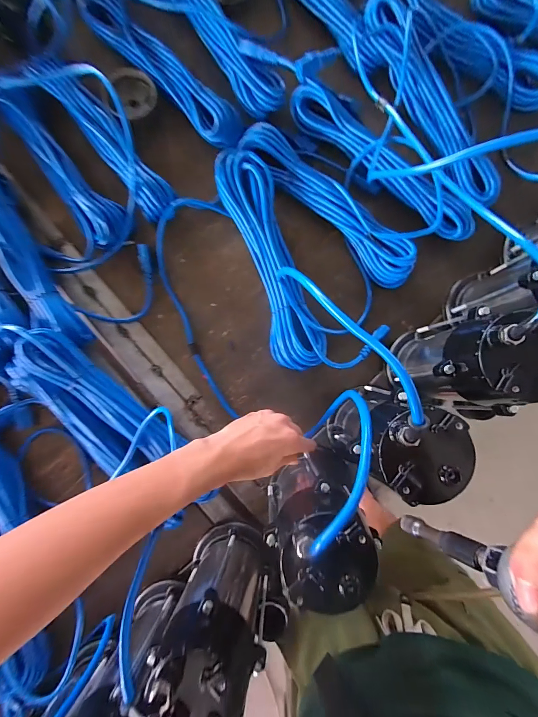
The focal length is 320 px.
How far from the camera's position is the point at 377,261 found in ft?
1.68

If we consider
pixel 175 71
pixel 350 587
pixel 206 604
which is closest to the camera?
pixel 350 587

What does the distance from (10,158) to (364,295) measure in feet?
2.17

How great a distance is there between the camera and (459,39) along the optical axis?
0.53 m

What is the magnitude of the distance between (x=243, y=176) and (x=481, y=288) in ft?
1.34

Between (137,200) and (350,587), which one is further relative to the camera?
(137,200)

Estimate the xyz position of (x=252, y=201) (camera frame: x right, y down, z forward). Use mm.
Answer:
(-26, -246, 503)

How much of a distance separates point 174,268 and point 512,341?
48.0cm

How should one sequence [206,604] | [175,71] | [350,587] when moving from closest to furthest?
[350,587] → [206,604] → [175,71]

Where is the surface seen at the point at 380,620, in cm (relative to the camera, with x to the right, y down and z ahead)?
(16.0, 37.8, 46.4)

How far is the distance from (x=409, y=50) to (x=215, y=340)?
54.1 centimetres

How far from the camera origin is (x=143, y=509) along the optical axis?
26.9cm

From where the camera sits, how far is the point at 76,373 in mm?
462

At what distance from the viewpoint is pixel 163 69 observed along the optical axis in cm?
53.9

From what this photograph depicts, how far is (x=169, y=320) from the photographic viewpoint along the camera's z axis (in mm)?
546

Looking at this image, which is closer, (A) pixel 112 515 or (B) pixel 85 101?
(A) pixel 112 515

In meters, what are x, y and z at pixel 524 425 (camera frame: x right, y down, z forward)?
(1.368, 0.356, 1.719)

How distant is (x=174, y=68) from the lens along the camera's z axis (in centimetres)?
53.7

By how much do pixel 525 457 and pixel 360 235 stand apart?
6.104 ft

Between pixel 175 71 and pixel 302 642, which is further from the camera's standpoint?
pixel 175 71

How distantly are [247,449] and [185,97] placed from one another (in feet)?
1.90

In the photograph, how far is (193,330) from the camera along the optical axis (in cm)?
53.9

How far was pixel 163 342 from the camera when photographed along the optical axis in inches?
21.34
